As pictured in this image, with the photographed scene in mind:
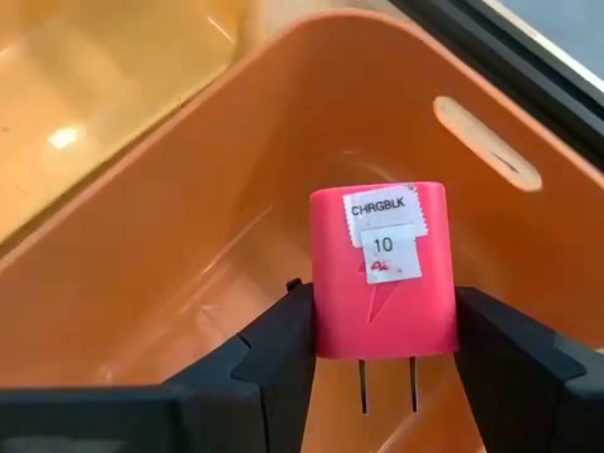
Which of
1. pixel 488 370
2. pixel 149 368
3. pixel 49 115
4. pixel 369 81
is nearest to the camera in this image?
pixel 488 370

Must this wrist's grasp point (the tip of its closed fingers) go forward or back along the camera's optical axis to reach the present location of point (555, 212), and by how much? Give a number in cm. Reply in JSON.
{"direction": "forward", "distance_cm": 2.4}

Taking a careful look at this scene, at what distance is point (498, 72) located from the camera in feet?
0.665

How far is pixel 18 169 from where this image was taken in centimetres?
22.1

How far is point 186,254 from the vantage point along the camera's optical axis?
18.3 centimetres

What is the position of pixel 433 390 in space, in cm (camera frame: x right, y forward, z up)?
(5.7, 17.1, -7.1)

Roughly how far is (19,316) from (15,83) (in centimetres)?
15.7

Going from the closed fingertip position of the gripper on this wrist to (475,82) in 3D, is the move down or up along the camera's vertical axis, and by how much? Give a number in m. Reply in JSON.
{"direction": "up", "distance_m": 0.064}

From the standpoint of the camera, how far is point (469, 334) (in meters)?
0.086

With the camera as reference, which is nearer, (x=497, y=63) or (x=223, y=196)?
(x=223, y=196)

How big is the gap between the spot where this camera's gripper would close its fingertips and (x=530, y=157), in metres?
0.067

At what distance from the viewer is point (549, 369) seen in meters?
0.058

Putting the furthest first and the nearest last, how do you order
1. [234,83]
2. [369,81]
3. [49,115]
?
[49,115]
[369,81]
[234,83]

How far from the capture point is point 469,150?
151 mm

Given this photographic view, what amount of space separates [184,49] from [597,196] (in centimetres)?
21.1

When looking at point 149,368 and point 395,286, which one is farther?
point 149,368

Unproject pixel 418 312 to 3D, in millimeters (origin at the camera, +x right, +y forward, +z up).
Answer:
(25, 86, -19)

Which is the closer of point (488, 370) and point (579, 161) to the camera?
point (488, 370)

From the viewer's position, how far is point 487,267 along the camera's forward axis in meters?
0.175

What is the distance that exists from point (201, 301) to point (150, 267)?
32mm

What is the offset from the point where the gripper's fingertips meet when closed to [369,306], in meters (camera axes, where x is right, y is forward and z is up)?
(-0.009, -0.019, 0.002)

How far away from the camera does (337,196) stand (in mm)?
92

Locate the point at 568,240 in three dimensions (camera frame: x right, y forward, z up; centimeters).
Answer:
(9.3, 13.2, -0.5)

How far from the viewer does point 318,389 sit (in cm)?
17.7

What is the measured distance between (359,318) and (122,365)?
13.9 centimetres

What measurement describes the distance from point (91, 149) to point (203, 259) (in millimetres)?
86
